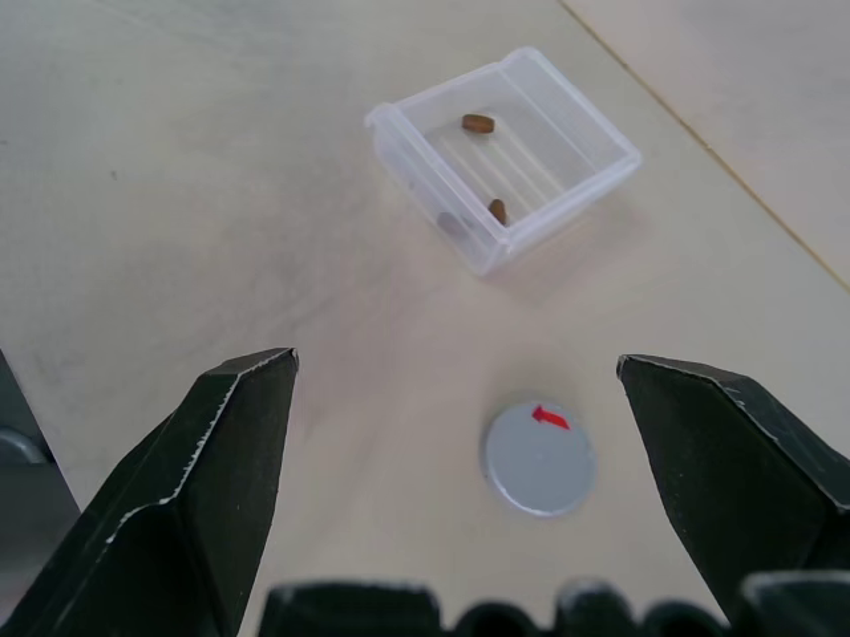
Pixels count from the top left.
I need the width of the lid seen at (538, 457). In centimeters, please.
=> It's about 4.9 cm across.
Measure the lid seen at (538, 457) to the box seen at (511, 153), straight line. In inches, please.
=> 6.9 in
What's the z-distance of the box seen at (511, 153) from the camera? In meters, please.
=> The depth is 0.307 m.
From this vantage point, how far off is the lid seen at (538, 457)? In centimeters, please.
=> Roughly 22.6 cm from the viewpoint.
